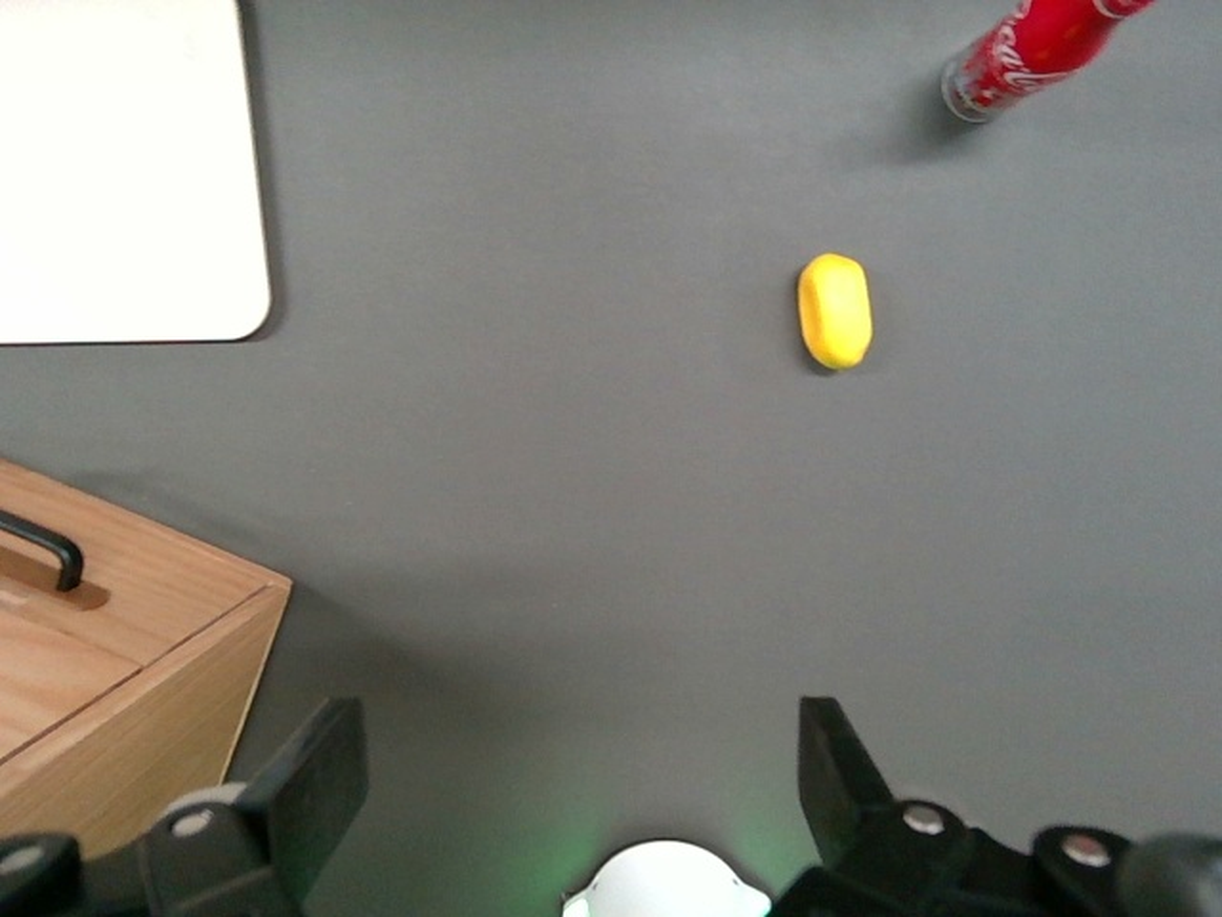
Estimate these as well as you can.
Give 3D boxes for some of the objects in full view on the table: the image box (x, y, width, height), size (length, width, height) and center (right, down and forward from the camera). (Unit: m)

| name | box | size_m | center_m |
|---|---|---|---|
| yellow block | [798, 252, 75, 119] | [0.080, 0.046, 0.040] | [0.158, -0.105, 0.528] |

